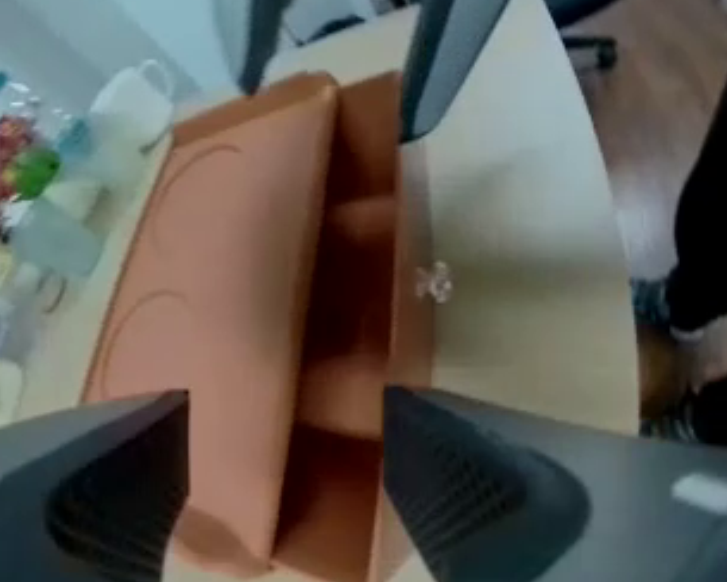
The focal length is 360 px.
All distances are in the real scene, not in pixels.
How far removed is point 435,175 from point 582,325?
0.394 feet

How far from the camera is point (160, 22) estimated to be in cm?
62.6

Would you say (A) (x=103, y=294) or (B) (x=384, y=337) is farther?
(A) (x=103, y=294)

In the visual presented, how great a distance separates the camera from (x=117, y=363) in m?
0.178

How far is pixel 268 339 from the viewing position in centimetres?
15.4

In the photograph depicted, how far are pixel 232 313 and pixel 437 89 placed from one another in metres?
0.135

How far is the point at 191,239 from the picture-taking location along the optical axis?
0.623 ft

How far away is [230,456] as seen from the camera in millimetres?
141

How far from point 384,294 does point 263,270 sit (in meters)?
0.073

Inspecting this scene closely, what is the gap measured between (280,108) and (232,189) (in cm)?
6.1

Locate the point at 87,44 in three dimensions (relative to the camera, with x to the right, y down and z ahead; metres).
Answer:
(-0.683, -0.612, 0.596)

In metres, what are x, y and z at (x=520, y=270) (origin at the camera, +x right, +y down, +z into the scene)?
(0.082, -0.009, 0.186)

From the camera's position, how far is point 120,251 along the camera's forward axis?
1.147 feet

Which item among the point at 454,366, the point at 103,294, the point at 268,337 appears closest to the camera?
the point at 268,337

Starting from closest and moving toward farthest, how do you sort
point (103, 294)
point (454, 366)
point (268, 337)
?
point (268, 337) < point (454, 366) < point (103, 294)

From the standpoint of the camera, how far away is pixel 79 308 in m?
0.345

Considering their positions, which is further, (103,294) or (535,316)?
(103,294)

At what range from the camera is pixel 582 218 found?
0.182 meters

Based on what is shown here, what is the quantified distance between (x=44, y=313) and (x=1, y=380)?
0.109 metres

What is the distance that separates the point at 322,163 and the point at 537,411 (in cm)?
15.9

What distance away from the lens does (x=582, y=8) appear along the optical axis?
0.643 m

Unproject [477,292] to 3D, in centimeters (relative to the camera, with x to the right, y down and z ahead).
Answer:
(6.0, 0.1, 19.1)

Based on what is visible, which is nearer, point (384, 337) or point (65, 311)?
point (384, 337)
